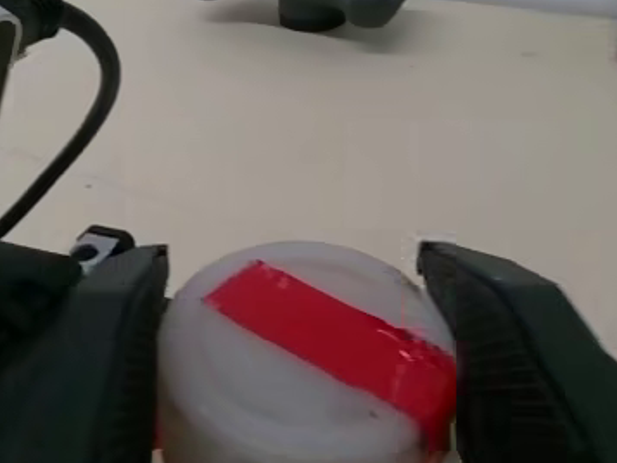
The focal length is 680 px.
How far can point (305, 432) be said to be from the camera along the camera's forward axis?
0.078m

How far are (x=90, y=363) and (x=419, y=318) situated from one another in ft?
0.136

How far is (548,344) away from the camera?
75 mm

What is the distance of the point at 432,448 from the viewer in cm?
8.0

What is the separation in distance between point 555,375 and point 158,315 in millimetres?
46

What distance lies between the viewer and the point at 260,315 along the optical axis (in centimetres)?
8.6

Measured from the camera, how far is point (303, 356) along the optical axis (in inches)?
3.27

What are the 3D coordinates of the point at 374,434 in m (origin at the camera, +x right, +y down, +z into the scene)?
(0.007, 0.022, 0.078)

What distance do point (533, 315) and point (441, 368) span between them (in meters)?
0.012

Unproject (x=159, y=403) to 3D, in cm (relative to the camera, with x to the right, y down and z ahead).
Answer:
(-1.9, 2.1, 8.4)

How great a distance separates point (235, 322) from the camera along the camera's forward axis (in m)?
0.086

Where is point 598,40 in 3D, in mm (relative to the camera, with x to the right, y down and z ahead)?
(255, -170, 625)

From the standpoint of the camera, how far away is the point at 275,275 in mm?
90

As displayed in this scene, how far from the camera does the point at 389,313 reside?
0.087 m

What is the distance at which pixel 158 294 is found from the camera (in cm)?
8.7
